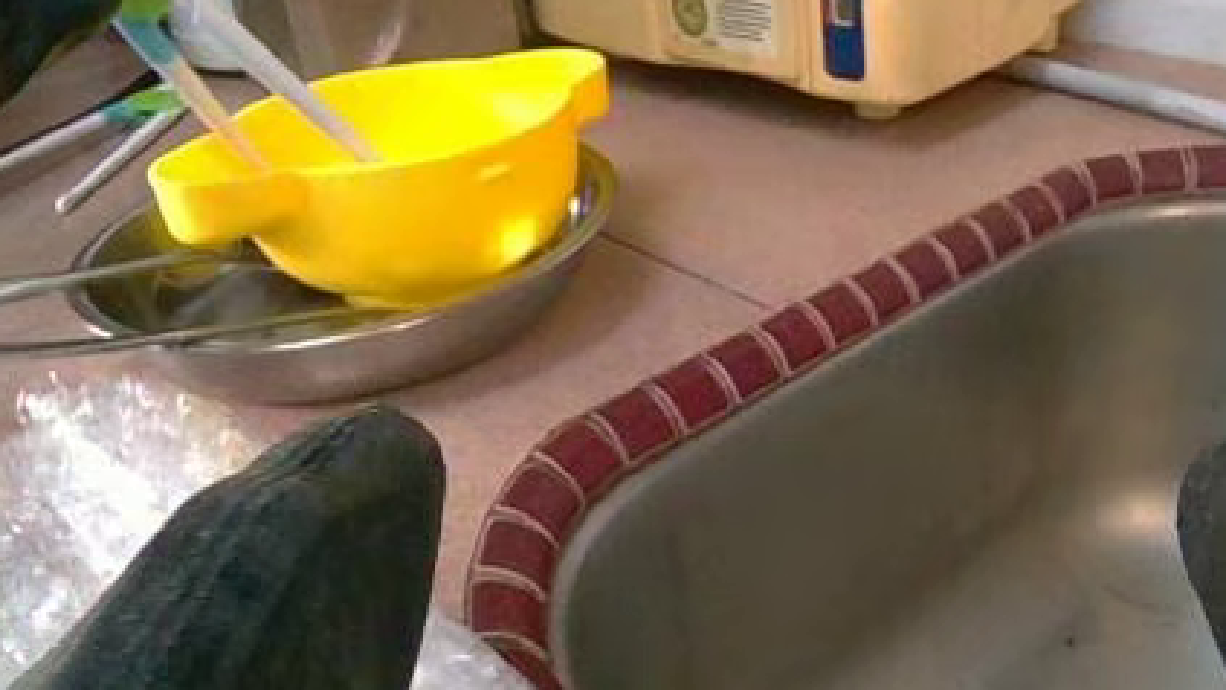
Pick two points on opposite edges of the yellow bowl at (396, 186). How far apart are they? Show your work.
True size ≈ 11.2 cm
Edges: (164, 212), (576, 166)
Size in the image = √((576 - 164)² + (212 - 166)²) = 415 px
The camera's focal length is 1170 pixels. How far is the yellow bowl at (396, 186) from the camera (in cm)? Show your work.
Depth = focal length × true size / size in the image = 1170 × 11.2 / 415 = 31.6 cm
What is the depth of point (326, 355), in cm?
30.1
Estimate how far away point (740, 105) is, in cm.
49.1
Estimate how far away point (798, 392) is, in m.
0.335
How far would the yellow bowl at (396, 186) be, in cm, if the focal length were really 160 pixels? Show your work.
Depth = focal length × true size / size in the image = 160 × 11.2 / 415 = 4.3 cm
